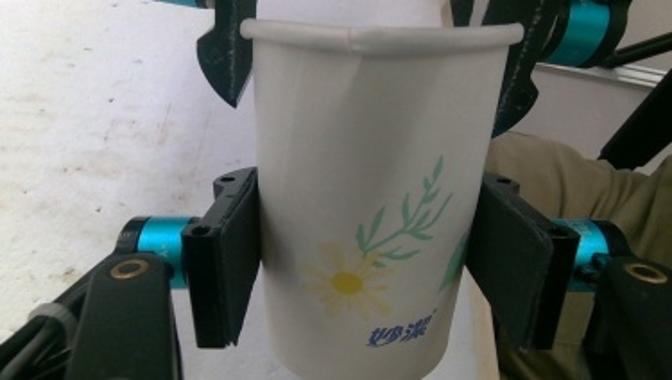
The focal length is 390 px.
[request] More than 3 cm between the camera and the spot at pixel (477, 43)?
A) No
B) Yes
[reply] B) Yes
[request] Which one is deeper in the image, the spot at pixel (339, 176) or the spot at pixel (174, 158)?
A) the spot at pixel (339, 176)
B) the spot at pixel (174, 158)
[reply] B) the spot at pixel (174, 158)
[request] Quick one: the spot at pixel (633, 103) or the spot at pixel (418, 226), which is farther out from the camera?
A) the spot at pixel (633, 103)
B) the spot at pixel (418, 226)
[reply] A) the spot at pixel (633, 103)
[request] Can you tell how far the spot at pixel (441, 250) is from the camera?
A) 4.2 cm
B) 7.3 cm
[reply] B) 7.3 cm
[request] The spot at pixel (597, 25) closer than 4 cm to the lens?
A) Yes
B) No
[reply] B) No
